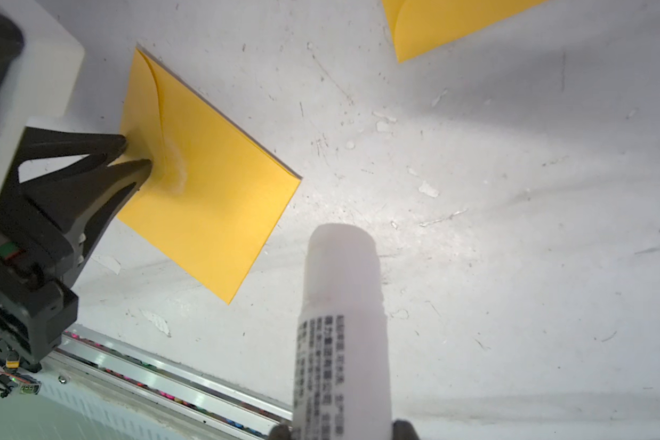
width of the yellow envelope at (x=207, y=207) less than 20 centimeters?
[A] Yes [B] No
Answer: A
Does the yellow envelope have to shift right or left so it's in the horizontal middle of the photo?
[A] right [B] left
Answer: A
